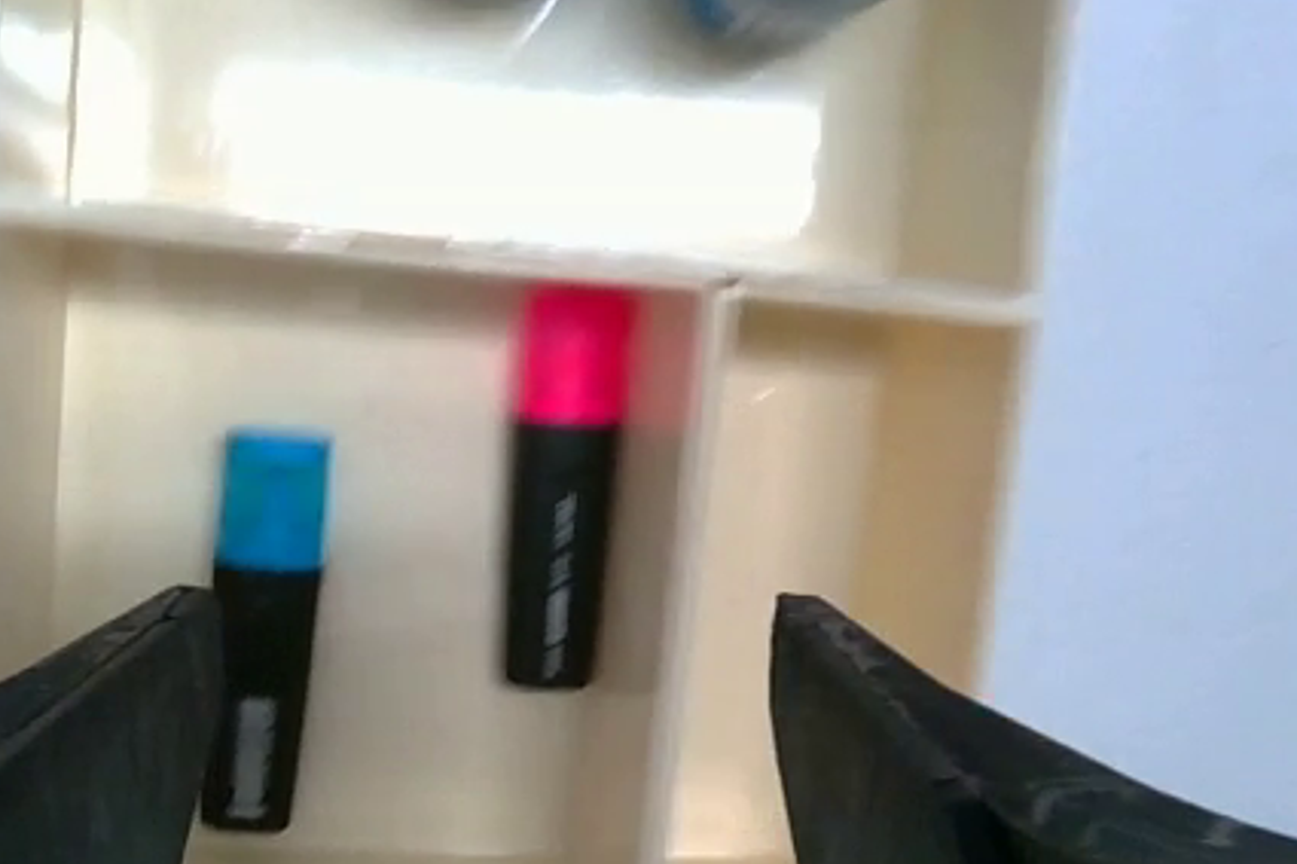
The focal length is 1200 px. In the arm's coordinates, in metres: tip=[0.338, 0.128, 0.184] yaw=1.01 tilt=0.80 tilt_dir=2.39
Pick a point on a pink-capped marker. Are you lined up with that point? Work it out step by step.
Pink-capped marker: pixel (572, 373)
Where the gripper would land if it went straight down: (395, 484)
Error right in the image ≈ 0.044 m
Error up in the image ≈ 0.029 m
Image right, in the arm's axes = (cos(yaw), sin(yaw)) = (cos(1.01), sin(1.01)) = (0.532, 0.847)
Image up, in the arm's axes = (-sin(yaw), cos(yaw)) = (-0.847, 0.532)
Move = error right × image right + error up × image up = 0.044 × (0.532, 0.847) + 0.029 × (-0.847, 0.532) = (-0.001, 0.053) m
Goal = tip + move = (0.338, 0.128) + (-0.001, 0.053) = (0.337, 0.181) m
Distance to move = √((-0.001)² + 0.053²) = 0.053 m
Lined up (within 0.02 m)? 0.053 ≥ 0.02, so no
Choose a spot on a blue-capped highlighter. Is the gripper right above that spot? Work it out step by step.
Blue-capped highlighter: pixel (267, 535)
Where the gripper would land if it went straight down: (395, 484)
Error right in the image ≈ -0.032 m
Error up in the image ≈ -0.011 m
Image right, in the arm's axes = (cos(yaw), sin(yaw)) = (cos(1.01), sin(1.01)) = (0.532, 0.847)
Image up, in the arm's axes = (-sin(yaw), cos(yaw)) = (-0.847, 0.532)
Move = error right × image right + error up × image up = -0.032 × (0.532, 0.847) + (-0.011) × (-0.847, 0.532) = (-0.008, -0.033) m
Goal = tip + move = (0.338, 0.128) + (-0.008, -0.033) = (0.330, 0.095) m
Distance to move = √((-0.008)² + (-0.033)²) = 0.034 m
Lined up (within 0.02 m)? 0.034 ≥ 0.02, so no
